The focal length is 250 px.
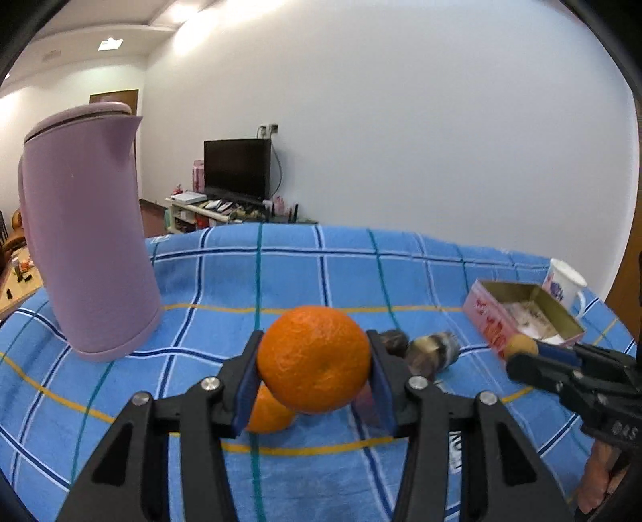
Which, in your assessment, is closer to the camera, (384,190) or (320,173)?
(384,190)

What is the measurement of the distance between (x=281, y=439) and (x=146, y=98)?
452.8cm

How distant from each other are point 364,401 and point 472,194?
132.1 centimetres

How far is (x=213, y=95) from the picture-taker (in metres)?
1.74

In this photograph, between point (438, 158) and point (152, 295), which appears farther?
point (438, 158)

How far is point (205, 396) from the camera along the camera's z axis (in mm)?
68

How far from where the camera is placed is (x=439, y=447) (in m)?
0.05

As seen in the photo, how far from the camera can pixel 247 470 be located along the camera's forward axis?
0.12 metres

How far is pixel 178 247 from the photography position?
298 mm

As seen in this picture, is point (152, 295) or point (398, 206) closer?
point (152, 295)

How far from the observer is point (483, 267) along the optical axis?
350 mm

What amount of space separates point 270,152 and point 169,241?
1.45 m

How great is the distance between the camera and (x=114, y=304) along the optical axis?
0.17 metres

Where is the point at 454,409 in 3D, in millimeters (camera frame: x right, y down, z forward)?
(48, 46, 65)

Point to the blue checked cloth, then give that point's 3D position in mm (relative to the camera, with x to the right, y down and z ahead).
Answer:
(281, 273), at (-39, -1, 297)

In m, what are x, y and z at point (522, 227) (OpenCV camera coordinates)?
(1.117, -0.255, 0.940)

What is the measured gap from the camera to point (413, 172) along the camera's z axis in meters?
1.20

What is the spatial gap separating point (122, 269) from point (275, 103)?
5.926 feet
